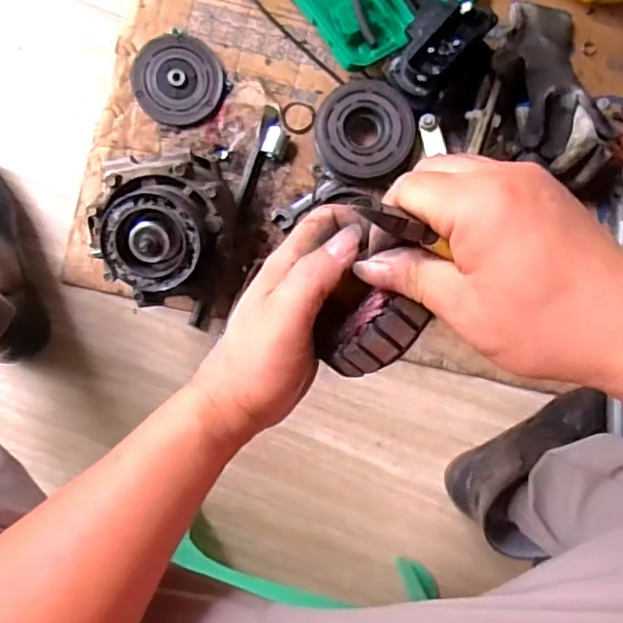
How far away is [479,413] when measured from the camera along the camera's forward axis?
73.1cm

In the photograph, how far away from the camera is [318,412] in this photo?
71.5cm

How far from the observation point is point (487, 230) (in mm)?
231

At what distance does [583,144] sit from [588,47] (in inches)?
6.32

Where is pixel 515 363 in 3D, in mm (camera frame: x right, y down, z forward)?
(81, 21, 243)

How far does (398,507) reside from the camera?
0.72 m

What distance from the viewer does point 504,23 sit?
727 millimetres

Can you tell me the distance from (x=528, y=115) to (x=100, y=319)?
55.2 cm

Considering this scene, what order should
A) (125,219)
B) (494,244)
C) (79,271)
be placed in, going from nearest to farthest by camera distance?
1. (494,244)
2. (125,219)
3. (79,271)

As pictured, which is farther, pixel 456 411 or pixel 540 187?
pixel 456 411

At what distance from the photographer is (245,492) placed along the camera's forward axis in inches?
27.77

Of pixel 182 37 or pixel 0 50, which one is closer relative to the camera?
pixel 182 37

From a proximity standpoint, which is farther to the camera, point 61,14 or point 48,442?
point 61,14

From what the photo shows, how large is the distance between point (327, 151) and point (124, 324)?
309 millimetres

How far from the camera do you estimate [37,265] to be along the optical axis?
693 mm

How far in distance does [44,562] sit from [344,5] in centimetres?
67.6

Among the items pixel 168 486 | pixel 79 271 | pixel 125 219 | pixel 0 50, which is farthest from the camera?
pixel 0 50

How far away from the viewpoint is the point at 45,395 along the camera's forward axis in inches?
27.70

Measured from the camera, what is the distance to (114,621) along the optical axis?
0.28 meters

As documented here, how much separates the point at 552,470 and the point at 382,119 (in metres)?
0.41

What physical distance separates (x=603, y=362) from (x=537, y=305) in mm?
31

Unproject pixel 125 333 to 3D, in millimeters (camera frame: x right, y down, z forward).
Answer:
(-217, 26, 698)

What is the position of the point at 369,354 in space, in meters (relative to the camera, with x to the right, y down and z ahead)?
(0.028, 0.021, 0.298)
